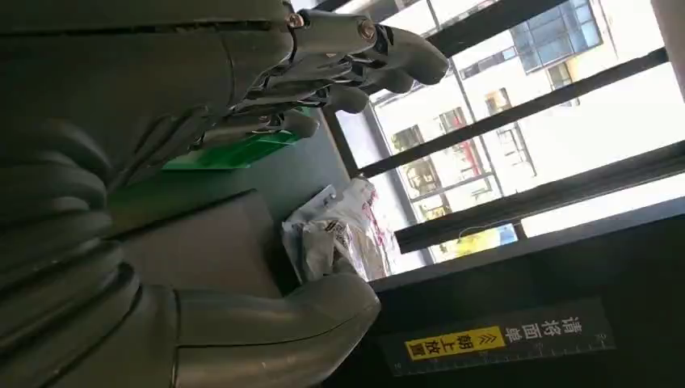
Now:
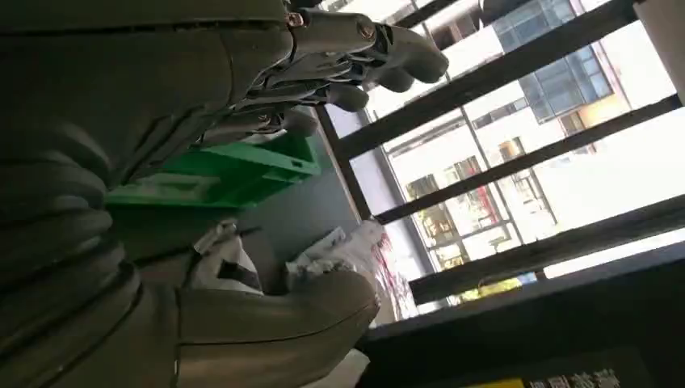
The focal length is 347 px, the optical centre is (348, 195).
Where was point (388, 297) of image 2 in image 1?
[378, 252]
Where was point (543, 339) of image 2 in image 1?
[520, 292]
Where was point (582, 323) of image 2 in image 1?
[555, 279]
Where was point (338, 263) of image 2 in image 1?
[332, 222]
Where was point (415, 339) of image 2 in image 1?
[405, 293]
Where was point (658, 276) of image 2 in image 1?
[624, 238]
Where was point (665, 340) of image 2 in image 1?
[623, 292]
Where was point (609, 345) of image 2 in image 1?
[576, 297]
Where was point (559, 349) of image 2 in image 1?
[533, 301]
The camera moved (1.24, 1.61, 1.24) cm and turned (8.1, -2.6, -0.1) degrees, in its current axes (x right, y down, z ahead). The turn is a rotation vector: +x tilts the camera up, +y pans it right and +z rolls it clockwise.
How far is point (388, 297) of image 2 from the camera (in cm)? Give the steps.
Same point in image 1: (378, 252)
Lens distortion: small
Corrected for the turn = (378, 252) rotated by (-8.1, 2.6, 0.1) degrees = (395, 304)
Parallax in x = 395 - 388 = 7 px, too small to triangulate
Estimated depth ≈ 52.5 cm
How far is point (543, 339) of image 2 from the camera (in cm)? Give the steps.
Same point in image 1: (520, 292)
Lens distortion: small
Corrected for the turn = (520, 292) rotated by (-8.1, 2.6, 0.1) degrees = (550, 351)
Parallax in y = 351 - 339 = 12 px
Pixels from centre = 351 - 195 = 156 px
Depth = (focal length * move down - pixels from centre * move ahead) / parallax = (347 * 1.61 - 156 * 1.24) / 12 = (558.67 - 193.44) / 12 = 365.23 / 12 = 30.4 cm
